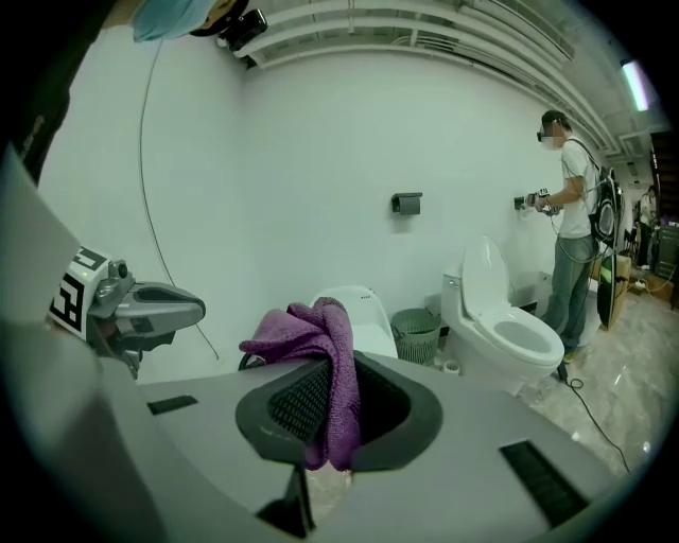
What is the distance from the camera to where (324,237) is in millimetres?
1084

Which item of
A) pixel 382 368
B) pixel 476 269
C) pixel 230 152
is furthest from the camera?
pixel 230 152

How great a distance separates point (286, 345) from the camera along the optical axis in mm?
99

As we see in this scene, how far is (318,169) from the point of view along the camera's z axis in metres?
0.980

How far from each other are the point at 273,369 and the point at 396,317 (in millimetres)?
1133

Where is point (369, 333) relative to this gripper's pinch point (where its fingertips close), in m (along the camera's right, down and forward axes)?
(0.133, 0.238, 0.592)

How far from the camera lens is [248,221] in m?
1.078

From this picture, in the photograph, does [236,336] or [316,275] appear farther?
[316,275]

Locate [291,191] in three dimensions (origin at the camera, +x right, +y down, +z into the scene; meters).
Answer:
(-0.354, -0.548, 1.021)

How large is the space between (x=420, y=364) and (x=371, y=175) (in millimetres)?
1285

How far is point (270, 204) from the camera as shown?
104.7cm

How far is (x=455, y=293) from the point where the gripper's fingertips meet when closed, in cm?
92.9

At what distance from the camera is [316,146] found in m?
0.944

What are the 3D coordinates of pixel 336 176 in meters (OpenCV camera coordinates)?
(-0.036, -0.630, 0.987)

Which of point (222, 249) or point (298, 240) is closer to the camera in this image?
point (222, 249)

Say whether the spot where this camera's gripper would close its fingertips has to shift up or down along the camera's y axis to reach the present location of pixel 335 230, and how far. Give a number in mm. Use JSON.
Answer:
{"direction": "up", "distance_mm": 322}

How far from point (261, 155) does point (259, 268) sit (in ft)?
2.840

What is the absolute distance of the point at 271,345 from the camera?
0.098 m

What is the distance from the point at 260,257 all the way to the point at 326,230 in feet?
1.790

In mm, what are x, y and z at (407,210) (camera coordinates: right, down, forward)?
(408, -371, 921)

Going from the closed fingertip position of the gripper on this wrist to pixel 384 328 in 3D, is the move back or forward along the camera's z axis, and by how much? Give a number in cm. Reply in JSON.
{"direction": "forward", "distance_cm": 61.8}

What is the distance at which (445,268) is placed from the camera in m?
1.071

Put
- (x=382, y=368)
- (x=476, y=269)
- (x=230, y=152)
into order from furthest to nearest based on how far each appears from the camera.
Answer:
(x=230, y=152)
(x=476, y=269)
(x=382, y=368)

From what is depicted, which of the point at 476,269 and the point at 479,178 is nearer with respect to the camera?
the point at 476,269

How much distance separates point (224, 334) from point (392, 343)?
2.810 ft

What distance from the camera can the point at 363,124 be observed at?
0.891 metres

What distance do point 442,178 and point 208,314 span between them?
165.7 cm
